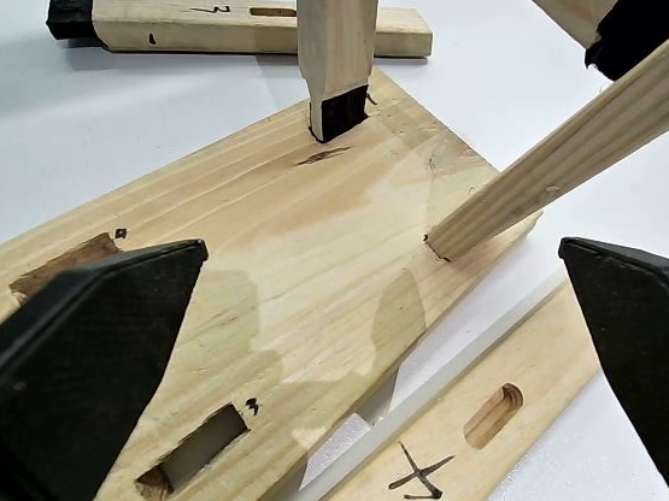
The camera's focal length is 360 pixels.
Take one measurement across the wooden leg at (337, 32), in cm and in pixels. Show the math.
Physical size ≈ 3.7 cm
Endpoints: (298, 32), (374, 32)
Size in pixels = 374 − 298 = 76 px
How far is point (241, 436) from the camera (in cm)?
13.4
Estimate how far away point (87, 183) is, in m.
0.20
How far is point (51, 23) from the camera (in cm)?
22.7
